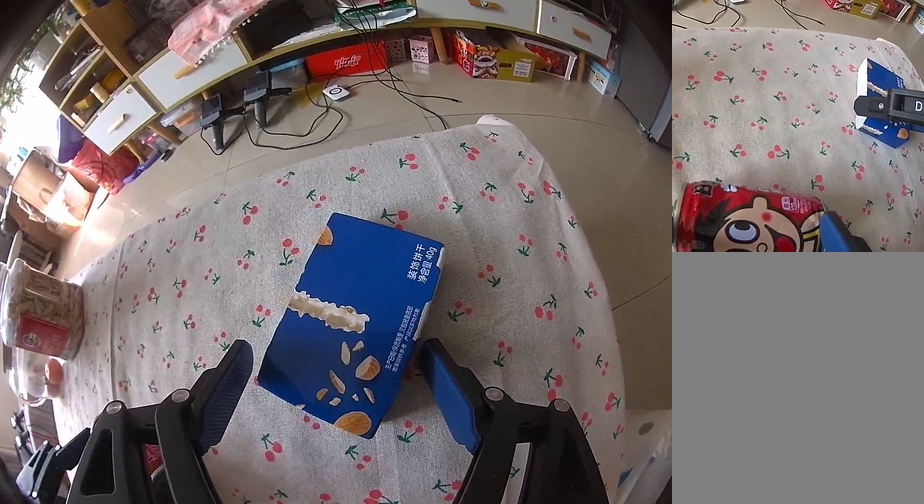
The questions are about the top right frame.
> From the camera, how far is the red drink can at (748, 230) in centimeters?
10.3 cm
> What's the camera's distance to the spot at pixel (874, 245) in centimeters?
17.6 cm
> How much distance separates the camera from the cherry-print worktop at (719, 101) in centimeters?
18.6 cm
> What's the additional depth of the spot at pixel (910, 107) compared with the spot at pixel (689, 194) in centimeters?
3.6 cm
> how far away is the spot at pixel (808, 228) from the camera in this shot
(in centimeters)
11.5 cm
